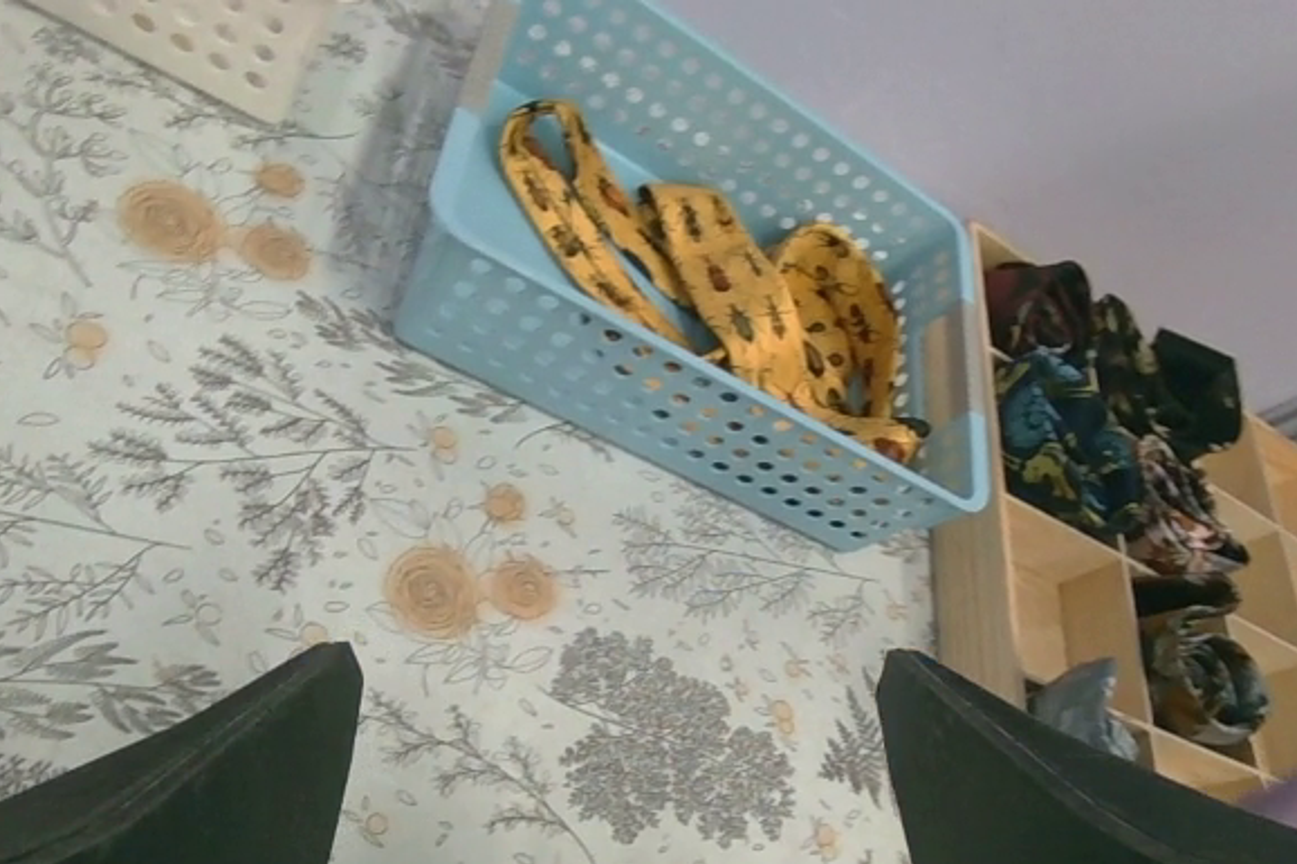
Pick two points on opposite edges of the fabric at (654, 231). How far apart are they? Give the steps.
Physical size ~ 24.6 cm
Opposite edges: (502, 151), (901, 362)
Size in pixels = sqrt((901 - 502)**2 + (362 - 151)**2) = 451 px
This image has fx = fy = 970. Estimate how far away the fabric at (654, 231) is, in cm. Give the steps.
Depth = focal length * physical size / size in pixels = 970 * 24.6 / 451 = 52.9 cm
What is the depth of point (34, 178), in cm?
36.1
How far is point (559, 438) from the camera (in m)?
0.45
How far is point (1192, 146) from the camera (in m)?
0.65
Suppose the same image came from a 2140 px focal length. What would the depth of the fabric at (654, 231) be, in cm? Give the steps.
Depth = focal length * physical size / size in pixels = 2140 * 24.6 / 451 = 116.7 cm
